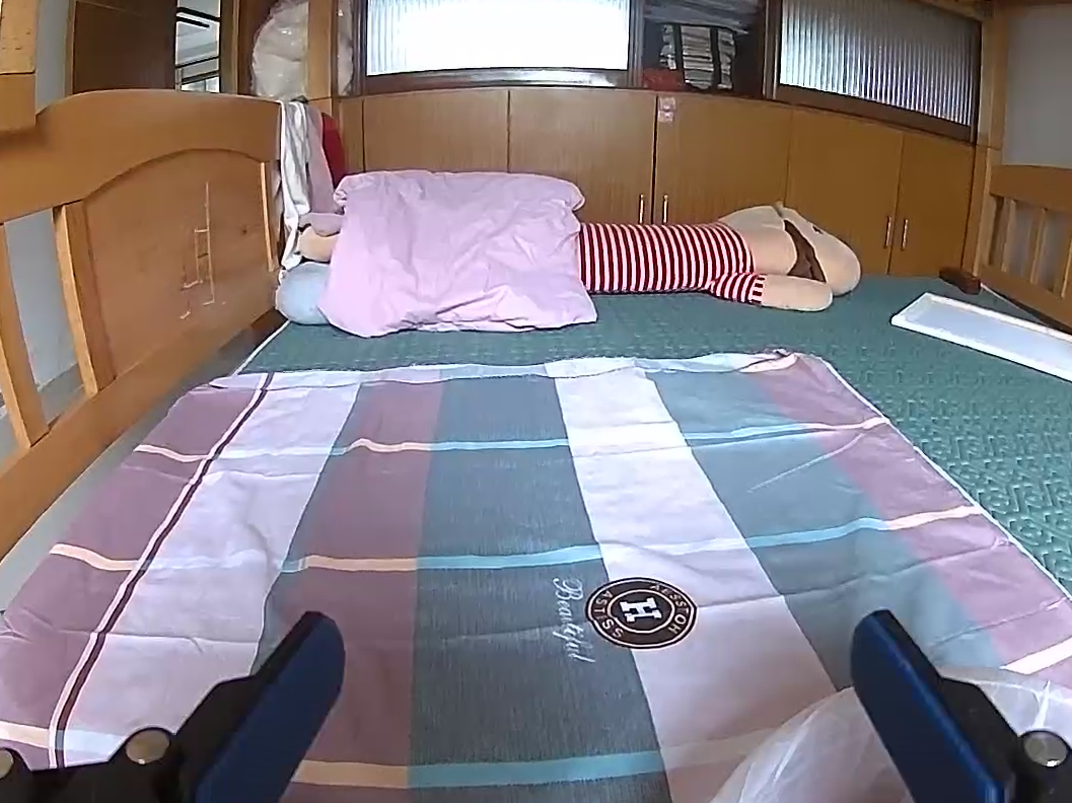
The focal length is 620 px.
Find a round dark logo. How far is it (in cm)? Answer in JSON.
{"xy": [633, 612], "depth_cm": 46.1}
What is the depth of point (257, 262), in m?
1.045
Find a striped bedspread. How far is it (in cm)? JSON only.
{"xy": [582, 576], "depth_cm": 49.9}
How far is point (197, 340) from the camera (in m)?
0.827
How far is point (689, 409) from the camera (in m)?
0.784
